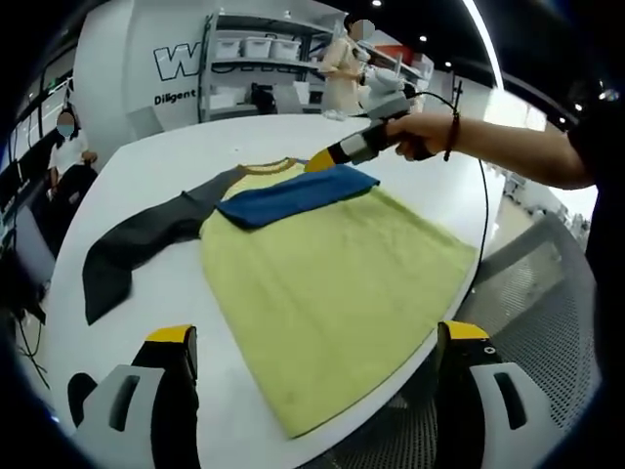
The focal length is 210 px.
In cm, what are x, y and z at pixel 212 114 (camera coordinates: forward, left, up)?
(165.0, 106.6, 121.5)

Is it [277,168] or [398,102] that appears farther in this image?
[277,168]

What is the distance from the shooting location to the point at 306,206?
1.044 ft

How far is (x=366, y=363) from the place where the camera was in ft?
0.50

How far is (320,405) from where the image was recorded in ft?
0.40

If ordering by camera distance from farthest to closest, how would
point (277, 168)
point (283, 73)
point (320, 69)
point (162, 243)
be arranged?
point (283, 73)
point (320, 69)
point (277, 168)
point (162, 243)

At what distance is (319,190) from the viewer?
363mm

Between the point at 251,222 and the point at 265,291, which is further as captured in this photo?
the point at 251,222

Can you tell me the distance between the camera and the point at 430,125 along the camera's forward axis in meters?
0.22

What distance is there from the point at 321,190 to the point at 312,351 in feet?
0.90

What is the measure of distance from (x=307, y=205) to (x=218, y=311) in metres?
0.20

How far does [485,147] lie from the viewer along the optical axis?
17.7cm

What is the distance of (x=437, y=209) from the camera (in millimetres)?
393

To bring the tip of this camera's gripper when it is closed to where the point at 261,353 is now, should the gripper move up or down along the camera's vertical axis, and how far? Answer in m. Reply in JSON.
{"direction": "down", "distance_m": 0.050}

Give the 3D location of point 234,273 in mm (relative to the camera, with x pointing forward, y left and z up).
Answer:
(211, 90, -41)

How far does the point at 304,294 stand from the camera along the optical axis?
0.20 m

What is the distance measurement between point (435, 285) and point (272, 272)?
20.1 cm

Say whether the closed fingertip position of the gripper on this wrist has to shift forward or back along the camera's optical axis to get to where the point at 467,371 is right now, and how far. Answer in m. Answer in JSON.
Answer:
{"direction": "back", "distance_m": 0.074}

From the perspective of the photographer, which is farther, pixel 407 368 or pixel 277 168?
pixel 277 168

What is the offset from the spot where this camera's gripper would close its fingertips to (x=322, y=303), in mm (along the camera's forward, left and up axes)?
(74, -8, -17)

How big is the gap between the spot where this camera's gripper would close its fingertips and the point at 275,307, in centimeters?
7.7

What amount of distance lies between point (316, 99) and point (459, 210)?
2.91m

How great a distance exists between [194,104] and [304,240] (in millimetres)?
2628

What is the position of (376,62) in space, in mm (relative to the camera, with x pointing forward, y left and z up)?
(2533, -1009, 2961)

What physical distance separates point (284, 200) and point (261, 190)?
49 millimetres

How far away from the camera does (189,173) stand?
381 mm

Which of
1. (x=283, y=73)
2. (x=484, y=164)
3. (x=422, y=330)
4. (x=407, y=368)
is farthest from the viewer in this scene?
(x=283, y=73)
